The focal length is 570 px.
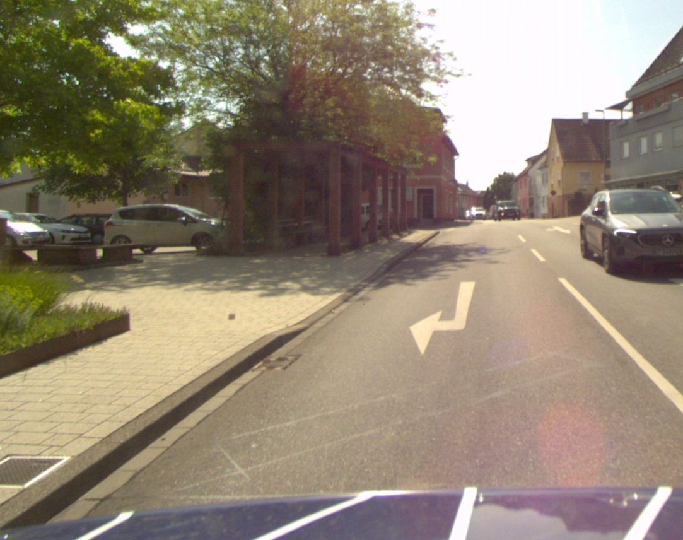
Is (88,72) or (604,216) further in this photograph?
(88,72)

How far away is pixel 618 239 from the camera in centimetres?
973

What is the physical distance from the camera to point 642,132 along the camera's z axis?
3514 cm

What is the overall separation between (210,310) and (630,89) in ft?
130

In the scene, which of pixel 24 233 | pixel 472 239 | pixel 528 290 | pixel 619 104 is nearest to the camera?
pixel 528 290

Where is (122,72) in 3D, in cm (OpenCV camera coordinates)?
(-483, -457, 1423)

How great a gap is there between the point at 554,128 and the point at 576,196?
10.6 m

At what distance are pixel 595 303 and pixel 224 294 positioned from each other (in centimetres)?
613

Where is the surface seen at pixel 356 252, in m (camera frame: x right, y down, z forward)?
(0.55, -0.50, 16.42)

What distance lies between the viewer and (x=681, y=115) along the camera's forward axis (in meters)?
30.4

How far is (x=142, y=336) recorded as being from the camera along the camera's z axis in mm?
7549

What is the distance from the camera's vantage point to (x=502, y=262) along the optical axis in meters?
13.4

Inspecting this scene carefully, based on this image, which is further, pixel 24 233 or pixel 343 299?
pixel 24 233

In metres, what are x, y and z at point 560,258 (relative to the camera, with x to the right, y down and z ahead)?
(5.41, -0.24, 13.36)

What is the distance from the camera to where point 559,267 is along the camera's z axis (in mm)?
11779

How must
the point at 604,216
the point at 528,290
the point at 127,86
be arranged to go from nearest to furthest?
the point at 528,290
the point at 604,216
the point at 127,86

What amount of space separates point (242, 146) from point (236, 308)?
677 centimetres

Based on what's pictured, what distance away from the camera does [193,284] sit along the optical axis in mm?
11706

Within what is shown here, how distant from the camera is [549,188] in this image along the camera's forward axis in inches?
2411

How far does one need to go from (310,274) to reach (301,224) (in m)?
8.07

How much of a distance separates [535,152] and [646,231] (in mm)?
68668

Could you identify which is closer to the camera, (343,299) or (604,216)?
(343,299)

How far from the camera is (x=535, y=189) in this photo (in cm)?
6739
